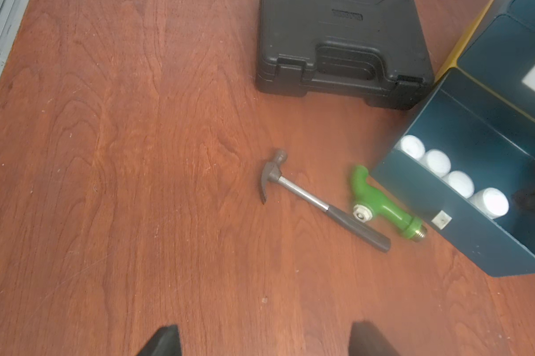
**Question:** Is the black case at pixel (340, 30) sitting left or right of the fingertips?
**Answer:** right

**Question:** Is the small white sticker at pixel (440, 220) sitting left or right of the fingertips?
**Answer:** right

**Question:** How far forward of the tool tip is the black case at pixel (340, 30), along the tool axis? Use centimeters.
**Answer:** 36

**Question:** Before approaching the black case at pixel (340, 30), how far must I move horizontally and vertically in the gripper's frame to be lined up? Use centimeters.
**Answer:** right by 10 and up by 6

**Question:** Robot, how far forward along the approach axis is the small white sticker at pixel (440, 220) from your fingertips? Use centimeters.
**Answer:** 21

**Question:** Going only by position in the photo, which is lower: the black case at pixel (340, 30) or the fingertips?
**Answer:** the fingertips

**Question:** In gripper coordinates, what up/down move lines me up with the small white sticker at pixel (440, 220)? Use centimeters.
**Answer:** down by 12

